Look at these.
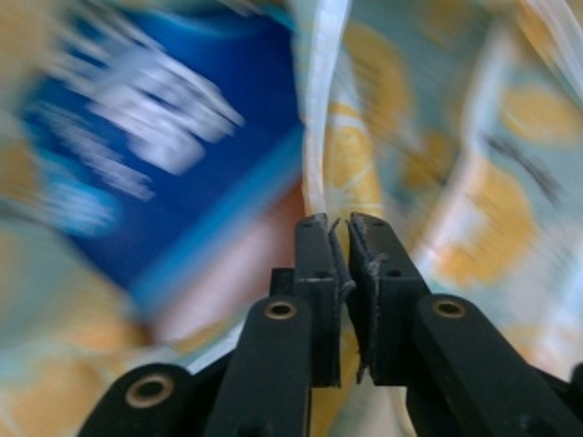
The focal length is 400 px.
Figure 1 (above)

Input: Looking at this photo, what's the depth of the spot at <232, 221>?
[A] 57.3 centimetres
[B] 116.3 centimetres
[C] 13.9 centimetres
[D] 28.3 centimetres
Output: C
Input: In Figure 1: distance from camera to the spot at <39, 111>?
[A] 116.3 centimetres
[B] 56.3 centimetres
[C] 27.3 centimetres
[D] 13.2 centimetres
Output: D
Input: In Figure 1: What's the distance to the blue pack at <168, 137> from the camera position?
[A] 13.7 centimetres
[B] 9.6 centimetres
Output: A
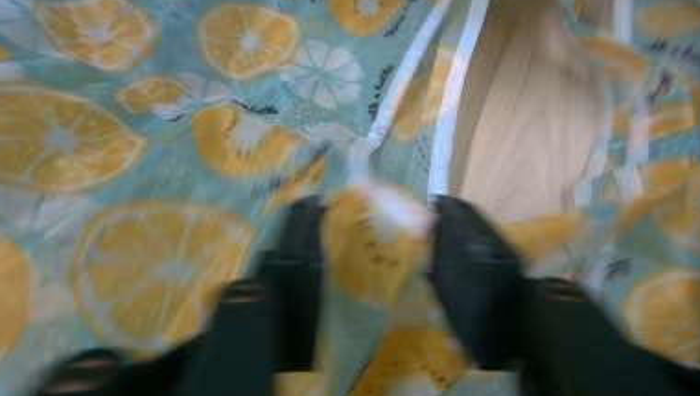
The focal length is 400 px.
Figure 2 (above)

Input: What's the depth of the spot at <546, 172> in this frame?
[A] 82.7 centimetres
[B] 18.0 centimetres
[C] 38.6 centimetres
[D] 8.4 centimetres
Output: B
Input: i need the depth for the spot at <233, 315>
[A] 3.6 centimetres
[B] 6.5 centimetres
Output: B
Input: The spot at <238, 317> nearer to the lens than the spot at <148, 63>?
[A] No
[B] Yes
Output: B
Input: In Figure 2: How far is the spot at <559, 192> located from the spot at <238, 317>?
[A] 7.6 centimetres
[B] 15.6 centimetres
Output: B
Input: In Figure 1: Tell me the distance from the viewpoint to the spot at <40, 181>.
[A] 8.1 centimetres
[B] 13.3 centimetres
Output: B
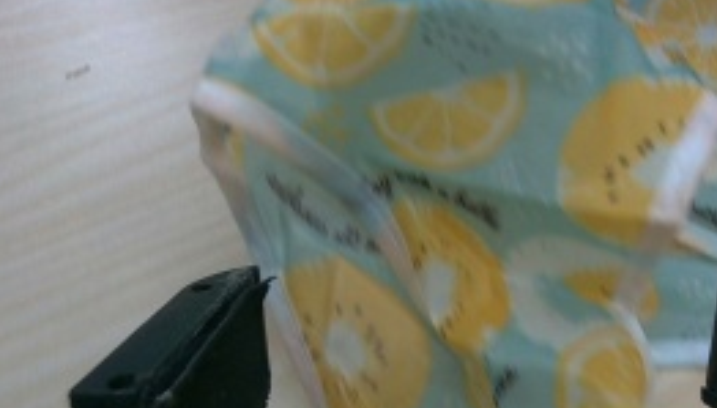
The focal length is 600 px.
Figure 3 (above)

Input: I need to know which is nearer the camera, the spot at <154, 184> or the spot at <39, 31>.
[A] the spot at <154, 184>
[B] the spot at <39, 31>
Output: A
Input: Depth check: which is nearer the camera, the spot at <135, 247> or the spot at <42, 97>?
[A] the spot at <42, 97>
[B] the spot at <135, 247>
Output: B
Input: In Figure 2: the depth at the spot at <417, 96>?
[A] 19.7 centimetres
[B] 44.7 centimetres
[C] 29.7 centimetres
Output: A
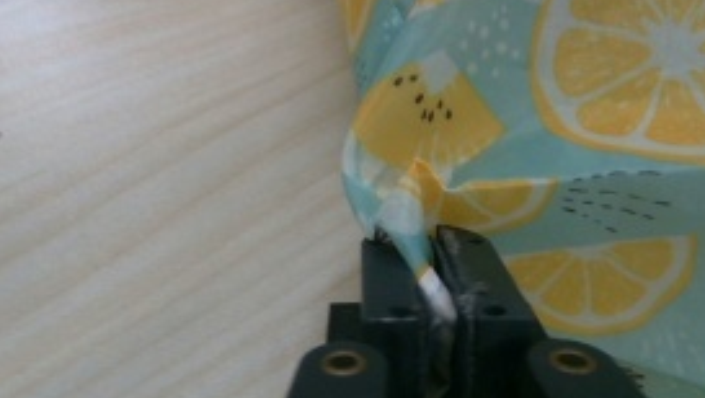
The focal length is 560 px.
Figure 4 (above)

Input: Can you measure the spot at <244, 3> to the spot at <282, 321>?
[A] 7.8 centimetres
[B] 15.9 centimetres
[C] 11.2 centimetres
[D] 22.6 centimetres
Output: C
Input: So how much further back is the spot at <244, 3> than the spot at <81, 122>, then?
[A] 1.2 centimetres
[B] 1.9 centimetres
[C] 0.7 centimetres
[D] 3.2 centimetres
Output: D
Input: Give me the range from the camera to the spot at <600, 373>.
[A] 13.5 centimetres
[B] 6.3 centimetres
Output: B
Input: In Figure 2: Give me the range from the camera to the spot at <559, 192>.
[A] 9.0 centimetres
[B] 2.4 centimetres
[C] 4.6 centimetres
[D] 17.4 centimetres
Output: D
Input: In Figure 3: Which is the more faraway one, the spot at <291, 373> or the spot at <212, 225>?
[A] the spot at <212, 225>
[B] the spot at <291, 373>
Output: A
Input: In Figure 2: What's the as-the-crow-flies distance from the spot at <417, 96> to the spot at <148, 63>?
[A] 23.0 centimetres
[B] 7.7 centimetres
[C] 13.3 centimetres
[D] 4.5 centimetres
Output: C
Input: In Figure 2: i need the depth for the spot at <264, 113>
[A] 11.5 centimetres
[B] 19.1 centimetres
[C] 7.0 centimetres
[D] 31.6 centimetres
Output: B
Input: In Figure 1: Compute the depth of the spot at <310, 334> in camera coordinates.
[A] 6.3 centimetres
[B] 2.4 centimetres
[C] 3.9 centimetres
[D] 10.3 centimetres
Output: A
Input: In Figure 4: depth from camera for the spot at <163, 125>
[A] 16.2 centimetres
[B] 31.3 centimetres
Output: A
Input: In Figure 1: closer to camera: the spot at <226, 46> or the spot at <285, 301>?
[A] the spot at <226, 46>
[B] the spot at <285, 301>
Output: B
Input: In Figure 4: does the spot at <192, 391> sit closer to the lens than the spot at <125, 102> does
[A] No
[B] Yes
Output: B
